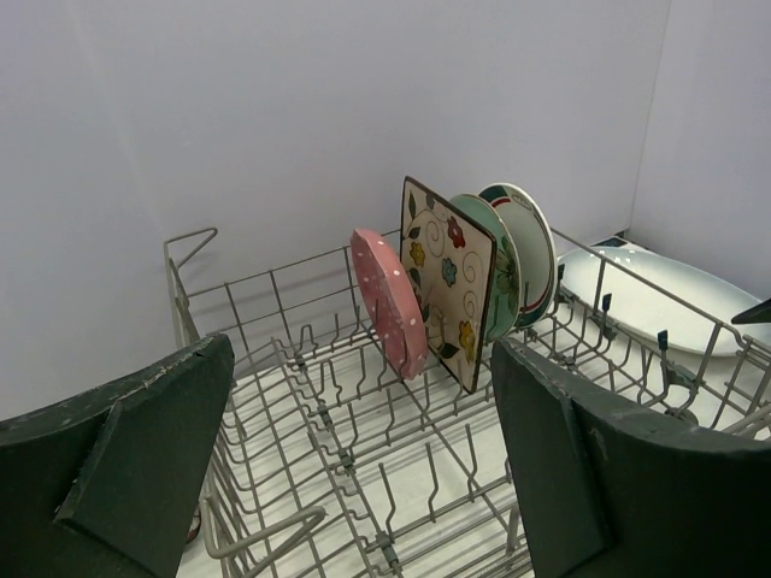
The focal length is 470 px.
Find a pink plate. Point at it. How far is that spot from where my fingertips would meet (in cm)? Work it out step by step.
Where the fingertips would meet: pixel (359, 346), depth ~ 14.9 cm
Pink plate: pixel (383, 283), depth ~ 51.2 cm
Ahead = object depth - fingertip depth = 51.2 - 14.9 = 36.3 cm
Right of the fingertips ~ 1.3 cm
Down from the fingertips ~ -2.7 cm
Total distance = sqrt(ahead**2 + right**2 + down**2) = sqrt(36.3**2 + 1.3**2 + (-2.7)**2) = 36.4 cm
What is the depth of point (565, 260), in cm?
82.3
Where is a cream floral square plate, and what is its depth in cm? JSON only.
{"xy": [448, 249], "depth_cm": 55.6}
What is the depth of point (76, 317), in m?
0.572
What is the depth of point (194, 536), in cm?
50.2
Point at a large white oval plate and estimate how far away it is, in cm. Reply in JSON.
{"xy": [646, 312], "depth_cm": 71.2}
